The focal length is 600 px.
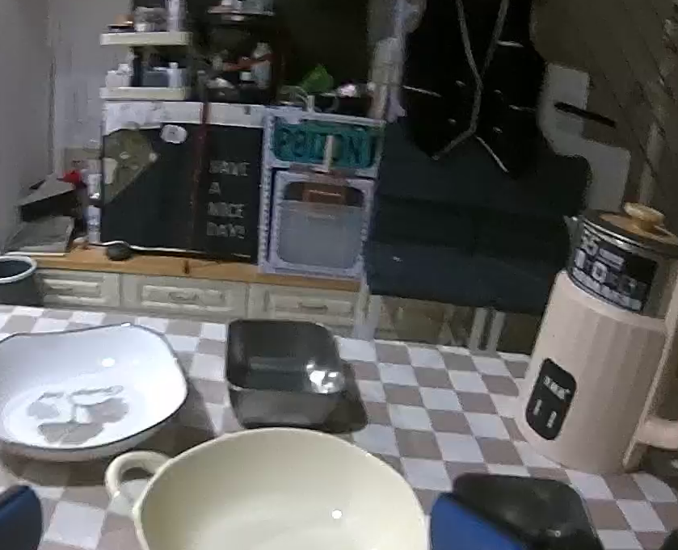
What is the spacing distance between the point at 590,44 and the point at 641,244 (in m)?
1.851

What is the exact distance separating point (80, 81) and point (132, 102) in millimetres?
500

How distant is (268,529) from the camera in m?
0.396

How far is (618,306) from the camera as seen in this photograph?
46.9 cm

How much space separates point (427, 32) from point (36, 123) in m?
1.612

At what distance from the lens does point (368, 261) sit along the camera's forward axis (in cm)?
197.1

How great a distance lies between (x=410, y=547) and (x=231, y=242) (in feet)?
6.400

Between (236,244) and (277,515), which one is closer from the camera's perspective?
(277,515)

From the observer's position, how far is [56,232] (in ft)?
7.404

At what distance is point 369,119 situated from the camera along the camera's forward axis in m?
2.043

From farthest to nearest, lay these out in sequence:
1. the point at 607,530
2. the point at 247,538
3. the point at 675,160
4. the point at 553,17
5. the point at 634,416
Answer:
the point at 675,160
the point at 553,17
the point at 634,416
the point at 607,530
the point at 247,538

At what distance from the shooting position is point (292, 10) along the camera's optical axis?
224.8 cm

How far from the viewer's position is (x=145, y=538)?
0.999 ft

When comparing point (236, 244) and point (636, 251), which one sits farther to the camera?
point (236, 244)

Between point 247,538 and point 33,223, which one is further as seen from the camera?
point 33,223

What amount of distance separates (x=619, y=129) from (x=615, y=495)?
6.370 feet

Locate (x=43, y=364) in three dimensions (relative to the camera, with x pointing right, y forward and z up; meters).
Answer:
(-0.282, 0.522, -0.082)

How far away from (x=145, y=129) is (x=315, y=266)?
801 millimetres

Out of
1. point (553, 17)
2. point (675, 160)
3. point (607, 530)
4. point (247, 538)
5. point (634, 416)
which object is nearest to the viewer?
point (247, 538)

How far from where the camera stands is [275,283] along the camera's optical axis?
2209mm

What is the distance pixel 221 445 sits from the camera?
1.319ft

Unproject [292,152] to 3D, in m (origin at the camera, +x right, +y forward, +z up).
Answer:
(-0.151, 2.064, 0.428)

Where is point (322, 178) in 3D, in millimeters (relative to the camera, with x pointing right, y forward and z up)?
(-51, 2087, 336)
